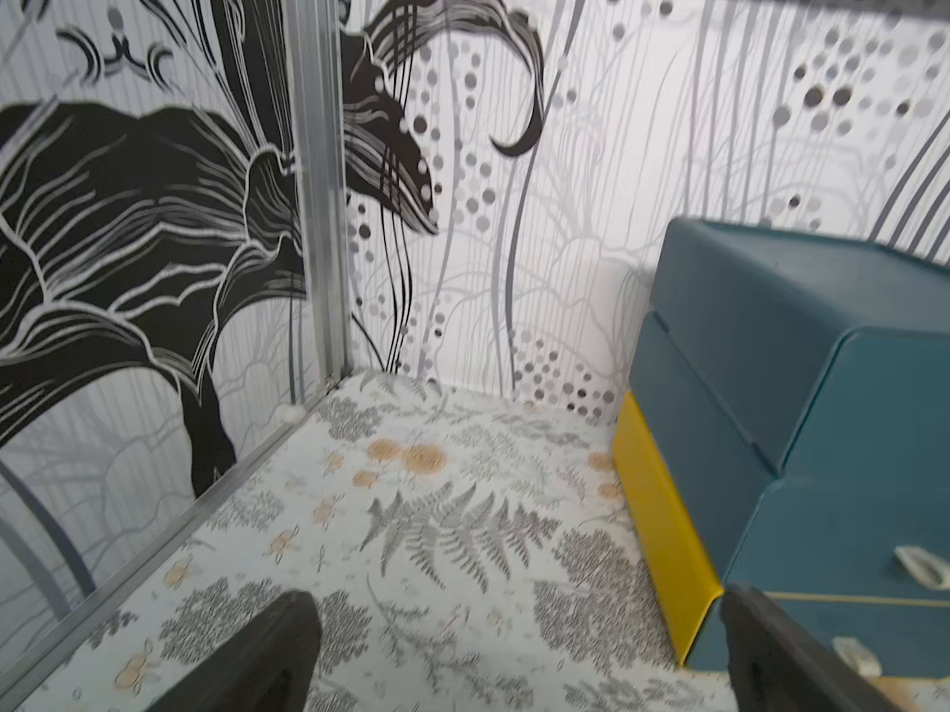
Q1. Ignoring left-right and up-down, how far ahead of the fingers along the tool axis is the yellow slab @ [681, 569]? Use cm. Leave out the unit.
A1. 12.1

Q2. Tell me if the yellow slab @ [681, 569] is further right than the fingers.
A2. yes

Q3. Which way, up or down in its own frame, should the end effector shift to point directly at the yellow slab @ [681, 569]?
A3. down

